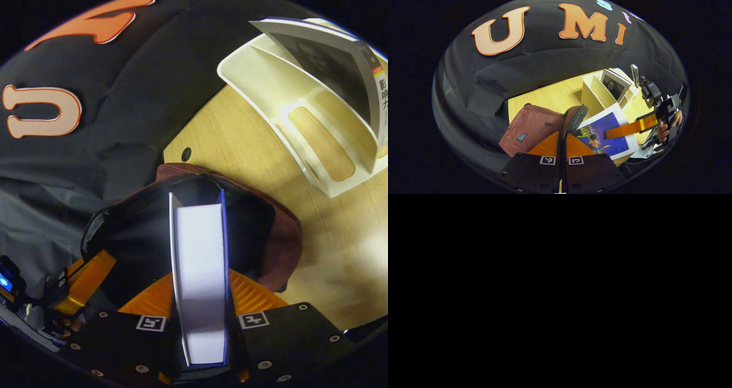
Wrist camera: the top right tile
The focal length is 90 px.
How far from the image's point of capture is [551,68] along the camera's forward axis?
540mm

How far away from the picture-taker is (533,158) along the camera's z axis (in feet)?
0.200

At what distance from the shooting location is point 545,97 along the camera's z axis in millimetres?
600

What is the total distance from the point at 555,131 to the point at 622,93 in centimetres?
36.8

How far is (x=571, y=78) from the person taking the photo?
2.380ft

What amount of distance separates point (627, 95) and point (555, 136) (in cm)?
53.7

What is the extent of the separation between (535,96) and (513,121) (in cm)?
30.7

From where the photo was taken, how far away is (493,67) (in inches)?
13.27

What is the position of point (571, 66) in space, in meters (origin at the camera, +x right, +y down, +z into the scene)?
(0.095, -0.267, 0.592)

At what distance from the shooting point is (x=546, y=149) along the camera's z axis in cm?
8.5

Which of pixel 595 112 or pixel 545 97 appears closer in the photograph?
pixel 595 112

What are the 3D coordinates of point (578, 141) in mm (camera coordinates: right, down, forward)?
(28, 71, 108)

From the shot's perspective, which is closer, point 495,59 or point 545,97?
point 495,59

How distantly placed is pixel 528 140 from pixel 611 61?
39.59 inches

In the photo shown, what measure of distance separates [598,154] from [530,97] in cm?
60.1

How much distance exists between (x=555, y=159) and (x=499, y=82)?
0.550 meters

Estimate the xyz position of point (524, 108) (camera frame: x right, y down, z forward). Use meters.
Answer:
(-0.170, 0.064, 0.397)

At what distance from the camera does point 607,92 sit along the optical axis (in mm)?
400

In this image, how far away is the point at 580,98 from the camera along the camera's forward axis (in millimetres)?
570

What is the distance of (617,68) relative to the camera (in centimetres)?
50.5

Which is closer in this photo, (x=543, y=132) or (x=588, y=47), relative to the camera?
(x=543, y=132)
